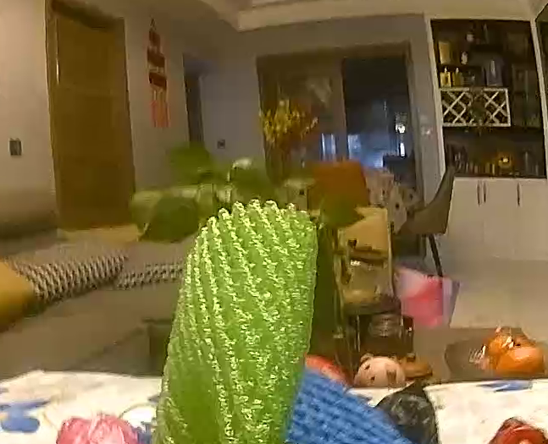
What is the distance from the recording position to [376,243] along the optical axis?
2146mm

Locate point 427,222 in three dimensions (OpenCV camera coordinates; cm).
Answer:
(105.2, -2.2, 352.6)

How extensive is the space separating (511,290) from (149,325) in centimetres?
269.9

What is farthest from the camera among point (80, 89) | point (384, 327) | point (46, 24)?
point (80, 89)

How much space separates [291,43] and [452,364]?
15.603ft

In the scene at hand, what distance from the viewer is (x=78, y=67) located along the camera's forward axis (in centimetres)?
314.2

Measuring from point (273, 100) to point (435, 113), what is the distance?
63.23 inches

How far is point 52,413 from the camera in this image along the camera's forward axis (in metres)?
0.414

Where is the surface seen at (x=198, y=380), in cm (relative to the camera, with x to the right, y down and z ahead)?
(-2.0, 4.1, 13.1)

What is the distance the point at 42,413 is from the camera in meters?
0.412

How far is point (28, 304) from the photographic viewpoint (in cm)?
171.6

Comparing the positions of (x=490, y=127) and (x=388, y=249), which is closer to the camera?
(x=388, y=249)

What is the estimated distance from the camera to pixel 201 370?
13.3cm

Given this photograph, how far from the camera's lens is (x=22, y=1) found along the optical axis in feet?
8.273

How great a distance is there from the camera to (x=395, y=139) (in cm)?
496.1

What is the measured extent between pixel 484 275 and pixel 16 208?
336.7cm

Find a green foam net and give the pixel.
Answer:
(245, 326)

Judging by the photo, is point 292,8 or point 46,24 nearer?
point 46,24
